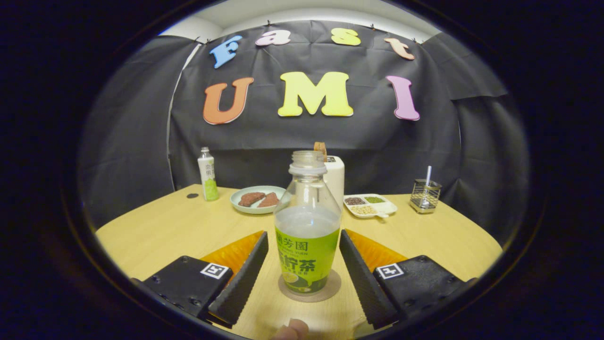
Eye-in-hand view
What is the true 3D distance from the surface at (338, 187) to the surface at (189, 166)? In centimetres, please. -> 82.4
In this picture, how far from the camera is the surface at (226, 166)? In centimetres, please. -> 68.0
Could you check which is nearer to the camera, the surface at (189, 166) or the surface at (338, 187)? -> surface at (338, 187)
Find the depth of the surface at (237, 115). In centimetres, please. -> 64.1
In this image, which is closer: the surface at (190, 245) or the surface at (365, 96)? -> surface at (190, 245)
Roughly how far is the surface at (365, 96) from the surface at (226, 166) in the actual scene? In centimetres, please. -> 78.1
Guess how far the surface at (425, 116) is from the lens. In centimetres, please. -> 56.3
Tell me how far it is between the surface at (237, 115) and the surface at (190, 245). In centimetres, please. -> 66.8
